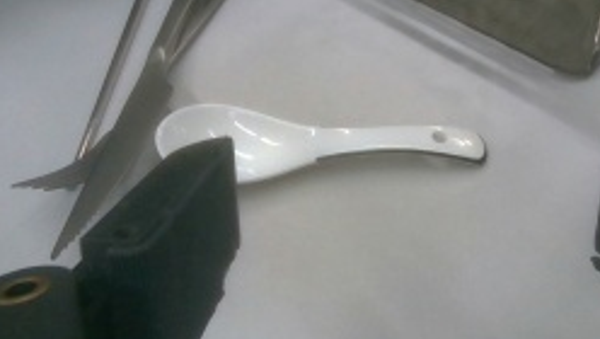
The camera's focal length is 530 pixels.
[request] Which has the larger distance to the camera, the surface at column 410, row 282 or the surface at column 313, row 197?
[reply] the surface at column 313, row 197
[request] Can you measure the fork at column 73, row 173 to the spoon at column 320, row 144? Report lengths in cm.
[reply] about 11.1 cm
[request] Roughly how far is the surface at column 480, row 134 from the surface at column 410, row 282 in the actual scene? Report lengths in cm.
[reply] about 7.7 cm
